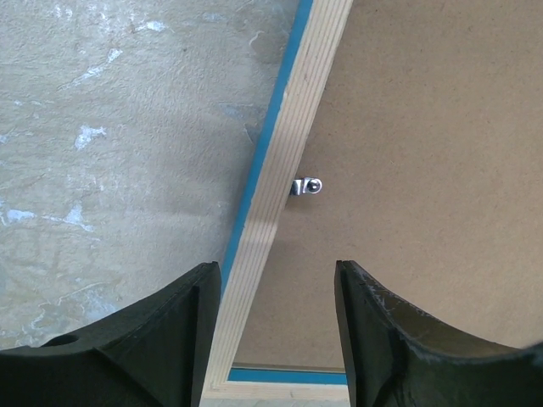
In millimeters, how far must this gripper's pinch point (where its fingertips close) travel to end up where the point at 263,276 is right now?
43

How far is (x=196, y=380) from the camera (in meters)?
0.113

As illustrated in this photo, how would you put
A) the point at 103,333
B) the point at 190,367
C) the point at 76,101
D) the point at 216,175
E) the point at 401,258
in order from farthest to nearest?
the point at 401,258 > the point at 216,175 > the point at 76,101 > the point at 190,367 > the point at 103,333

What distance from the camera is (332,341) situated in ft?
0.710

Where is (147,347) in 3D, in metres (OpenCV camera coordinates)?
(-0.026, 0.030, 0.077)

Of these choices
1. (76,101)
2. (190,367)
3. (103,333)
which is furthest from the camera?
(76,101)

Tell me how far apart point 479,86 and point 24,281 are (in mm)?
230

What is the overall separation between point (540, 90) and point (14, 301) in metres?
0.271

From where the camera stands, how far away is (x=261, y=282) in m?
0.191

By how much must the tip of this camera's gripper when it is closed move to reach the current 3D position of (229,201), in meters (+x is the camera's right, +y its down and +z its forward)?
(-0.023, -0.027, 0.027)

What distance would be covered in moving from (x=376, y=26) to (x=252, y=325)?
0.159m

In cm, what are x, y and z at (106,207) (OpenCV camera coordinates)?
(-7.3, 0.2, 16.7)

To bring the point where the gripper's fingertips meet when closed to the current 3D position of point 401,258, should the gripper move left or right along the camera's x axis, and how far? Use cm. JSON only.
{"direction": "right", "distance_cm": 7.0}

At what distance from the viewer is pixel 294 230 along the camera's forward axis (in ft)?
0.591

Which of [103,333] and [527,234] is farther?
[527,234]

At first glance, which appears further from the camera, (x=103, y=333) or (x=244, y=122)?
(x=244, y=122)

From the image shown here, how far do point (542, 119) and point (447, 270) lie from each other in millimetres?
95

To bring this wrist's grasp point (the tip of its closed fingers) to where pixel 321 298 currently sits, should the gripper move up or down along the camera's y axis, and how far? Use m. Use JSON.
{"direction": "down", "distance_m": 0.026}

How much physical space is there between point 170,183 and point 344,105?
0.276 feet

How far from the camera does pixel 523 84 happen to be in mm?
165

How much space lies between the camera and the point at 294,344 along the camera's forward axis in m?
0.212

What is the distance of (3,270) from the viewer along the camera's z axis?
171 millimetres

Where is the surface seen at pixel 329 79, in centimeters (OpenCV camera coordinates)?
(2.5, -5.2, 15.2)

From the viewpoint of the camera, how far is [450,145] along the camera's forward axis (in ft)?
0.568

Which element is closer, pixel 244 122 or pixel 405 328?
pixel 405 328

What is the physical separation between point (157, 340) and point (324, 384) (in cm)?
17.0

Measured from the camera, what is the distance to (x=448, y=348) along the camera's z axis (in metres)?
0.061
